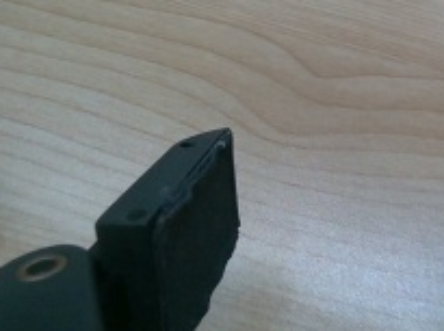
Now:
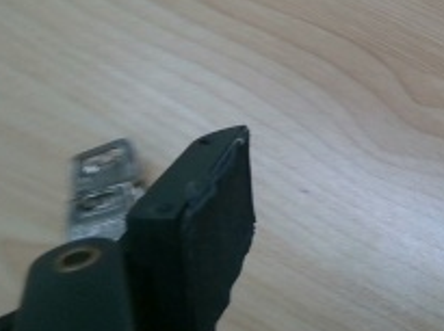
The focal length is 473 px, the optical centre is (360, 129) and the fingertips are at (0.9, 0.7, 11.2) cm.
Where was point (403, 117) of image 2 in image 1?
[304, 94]
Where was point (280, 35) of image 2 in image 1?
[147, 31]
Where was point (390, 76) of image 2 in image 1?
[283, 54]
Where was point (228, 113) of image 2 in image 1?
[86, 125]
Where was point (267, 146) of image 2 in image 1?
[137, 152]
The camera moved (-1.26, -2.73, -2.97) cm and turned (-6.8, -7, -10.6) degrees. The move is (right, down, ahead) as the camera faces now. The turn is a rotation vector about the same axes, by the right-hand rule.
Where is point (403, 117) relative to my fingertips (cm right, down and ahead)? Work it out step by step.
Match in image 1: (304, 94)
Lens distortion: small
Without the rotation = (304, 94) rotated by (6.8, 7, 10.6) degrees = (374, 33)
Disparity in y = 33 - 117 = -84 px
Pixels from centre = 33 - 129 = -96 px
Depth = (focal length · move down - pixels from centre · move ahead) / disparity = (473 · (-2.73) - (-96) · (-2.97)) / (-84) = (-1291.29 - 285.12) / (-84) = -1576.41 / (-84) = 18.8 cm
Right of the camera = (x - centre x) · depth / focal length = (403 - 360) · 18.8 / 473 = 1.7 cm
Down from the camera = (y - centre y) · depth / focal length = (117 - 129) · 18.8 / 473 = -0.5 cm
From the fingertips = (right, down, depth) - fingertips = (1.7, -0.5, 18.8) - (0.9, 0.7, 11.2) = (0.8, -1.2, 7.6) cm
Would closing now pinch that exact spot? no
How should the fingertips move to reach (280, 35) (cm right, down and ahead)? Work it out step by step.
Match in image 1: (147, 31)
Lens distortion: small
Without the rotation = (147, 31) rotated by (6.8, 7, 10.6) degrees = (233, -56)
Disparity in y = -56 - 35 = -91 px
Pixels from centre = -56 - 129 = -185 px
Depth = (focal length · move down - pixels from centre · move ahead) / disparity = (473 · (-2.73) - (-185) · (-2.97)) / (-91) = (-1291.29 - 549.45) / (-91) = -1840.74 / (-91) = 20.2 cm
Right of the camera = (x - centre x) · depth / focal length = (280 - 360) · 20.2 / 473 = -3.4 cm
Down from the camera = (y - centre y) · depth / focal length = (35 - 129) · 20.2 / 473 = -4.0 cm
From the fingertips = (right, down, depth) - fingertips = (-3.4, -4.0, 20.2) - (0.9, 0.7, 11.2) = (-4.3, -4.7, 9.0) cm
Would closing now pinch that exact spot? no
